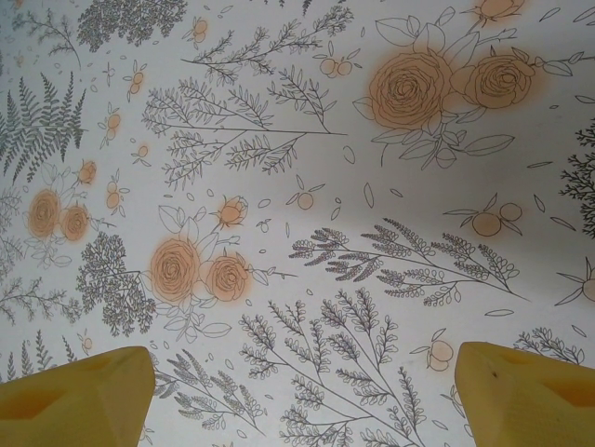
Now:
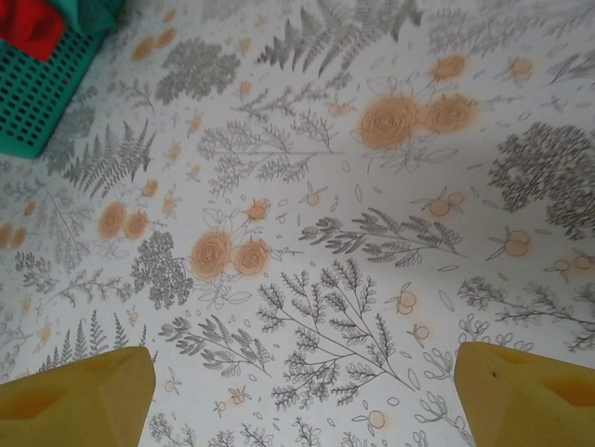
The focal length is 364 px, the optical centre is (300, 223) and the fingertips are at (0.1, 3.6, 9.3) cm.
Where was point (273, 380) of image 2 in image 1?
[268, 439]
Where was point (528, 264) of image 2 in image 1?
out of view
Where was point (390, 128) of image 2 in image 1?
[413, 99]
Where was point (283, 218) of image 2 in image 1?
[265, 225]
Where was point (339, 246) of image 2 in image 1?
[345, 271]
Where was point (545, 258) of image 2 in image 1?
out of view
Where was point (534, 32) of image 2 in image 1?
out of view
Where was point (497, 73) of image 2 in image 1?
[580, 12]
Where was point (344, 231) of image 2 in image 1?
[351, 249]
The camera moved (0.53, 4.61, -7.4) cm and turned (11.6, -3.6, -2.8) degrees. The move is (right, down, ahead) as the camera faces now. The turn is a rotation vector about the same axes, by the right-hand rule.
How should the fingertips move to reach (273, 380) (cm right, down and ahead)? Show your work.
In image 1: (268, 439)
Lens distortion: small
Corrected for the turn = (268, 439) rotated by (-11.6, 3.6, 2.8) degrees = (274, 551)
Parallax in y = 551 - 380 = 171 px
Pixels from centre = 551 - 223 = 328 px
Depth = (focal length * move down - pixels from centre * move ahead) / parallax = (364 * 4.61 - 328 * (-7.4)) / 171 = (1678.04 - (-2427.2)) / 171 = 4105.24 / 171 = 24.0 cm
Right of the camera = (x - centre x) * depth / focal length = (273 - 300) * 24.0 / 364 = -1.8 cm
Down from the camera = (y - centre y) * depth / focal length = (380 - 223) * 24.0 / 364 = 10.4 cm
Offset = (right, down, depth) - fingertips = (-1.8, 10.4, 24.0) - (0.1, 3.6, 9.3) = (-1.9, 6.8, 14.7) cm
Is that point where the fingertips would close? no
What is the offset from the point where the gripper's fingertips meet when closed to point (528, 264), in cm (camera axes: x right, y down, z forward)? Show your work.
In image 1: out of view, so can't triangulate
Estimated depth ~ 19.4 cm
Right of the camera = (x - centre x) * depth / focal length = (528 - 300) * 19.4 / 364 = 12.2 cm
Down from the camera = (y - centre y) * depth / focal length = (264 - 223) * 19.4 / 364 = 2.2 cm
Offset = (right, down, depth) - fingertips = (12.2, 2.2, 19.4) - (0.1, 3.6, 9.3) = (12.1, -1.4, 10.1) cm
Is that point where the fingertips would close? no
